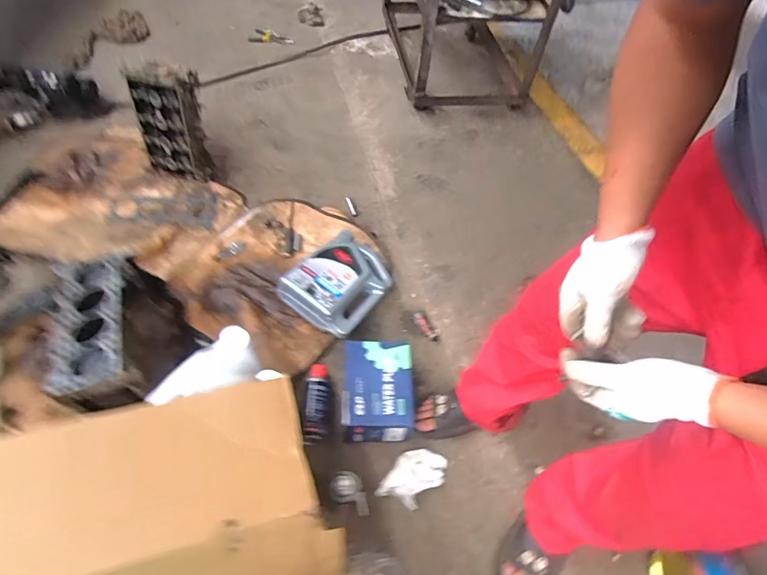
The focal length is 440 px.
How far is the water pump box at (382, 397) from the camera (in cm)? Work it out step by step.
Edges: (377, 341), (377, 441)
True size ≈ 24.5 cm
Apparent size = 441 - 341 = 100 px
Distance = focal length · true size / apparent size = 440 · 24.5 / 100 = 107.8 cm
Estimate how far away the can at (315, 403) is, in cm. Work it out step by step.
Edges: (319, 363), (314, 441)
True size ≈ 19.1 cm
Apparent size = √((319 - 314)² + (441 - 363)²) = 78 px
Distance = focal length · true size / apparent size = 440 · 19.1 / 78 = 107.7 cm
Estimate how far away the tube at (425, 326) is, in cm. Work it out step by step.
Edges: (414, 312), (439, 340)
True size ≈ 10.6 cm
Apparent size = √((439 - 414)² + (340 - 312)²) = 38 px
Distance = focal length · true size / apparent size = 440 · 10.6 / 38 = 122.7 cm
